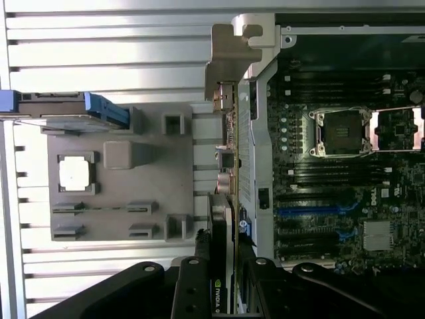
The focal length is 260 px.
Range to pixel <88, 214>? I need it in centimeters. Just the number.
39.8
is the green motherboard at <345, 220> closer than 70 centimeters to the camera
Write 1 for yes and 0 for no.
1
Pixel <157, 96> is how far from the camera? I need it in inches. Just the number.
15.8
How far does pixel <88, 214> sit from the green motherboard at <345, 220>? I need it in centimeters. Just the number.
39.5
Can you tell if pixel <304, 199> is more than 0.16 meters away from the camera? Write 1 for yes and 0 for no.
1
